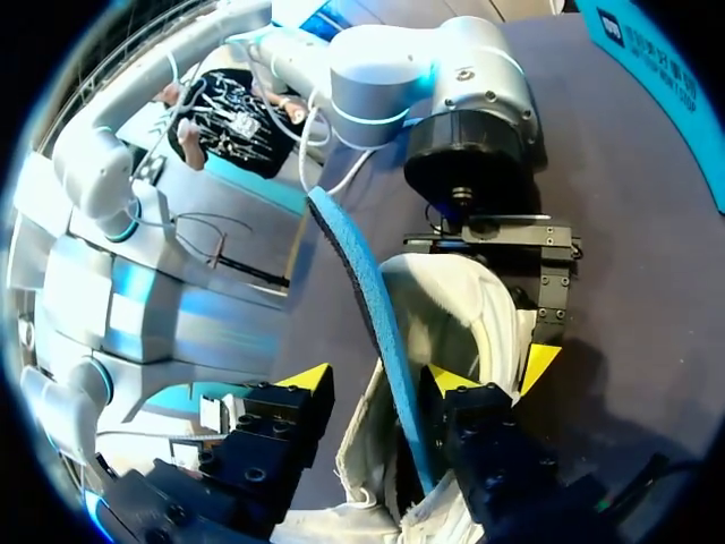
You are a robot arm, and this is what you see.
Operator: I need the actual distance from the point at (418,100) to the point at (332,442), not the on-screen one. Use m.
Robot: 0.429
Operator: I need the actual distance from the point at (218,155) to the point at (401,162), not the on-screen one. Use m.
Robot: 0.940
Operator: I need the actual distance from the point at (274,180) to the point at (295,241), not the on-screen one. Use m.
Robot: 1.438
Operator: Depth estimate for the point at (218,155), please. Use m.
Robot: 0.767
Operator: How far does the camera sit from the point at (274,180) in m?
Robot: 1.000
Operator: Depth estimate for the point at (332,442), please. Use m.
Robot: 0.247
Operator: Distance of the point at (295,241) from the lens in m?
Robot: 2.385
